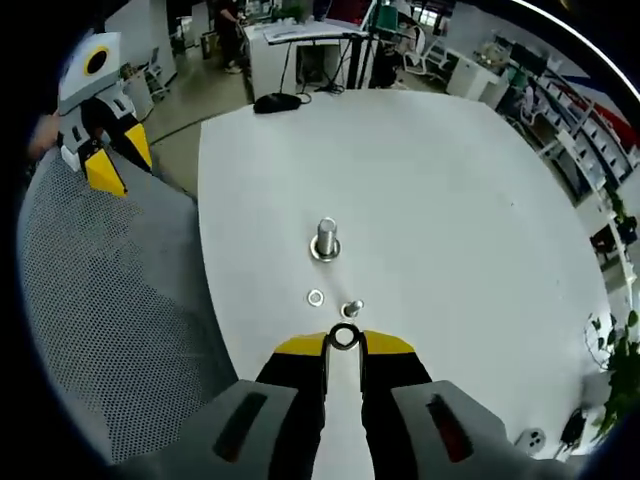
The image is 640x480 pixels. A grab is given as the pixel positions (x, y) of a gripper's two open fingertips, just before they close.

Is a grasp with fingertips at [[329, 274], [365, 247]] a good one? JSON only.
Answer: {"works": false, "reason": "misses"}

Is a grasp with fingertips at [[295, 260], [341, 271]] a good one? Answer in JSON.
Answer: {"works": false, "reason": "misses"}

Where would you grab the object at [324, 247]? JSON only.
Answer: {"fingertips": [[308, 236], [344, 244]]}

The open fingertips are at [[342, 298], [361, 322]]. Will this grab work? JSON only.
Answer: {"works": true}

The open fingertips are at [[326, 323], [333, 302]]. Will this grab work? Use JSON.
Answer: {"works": false, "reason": "misses"}

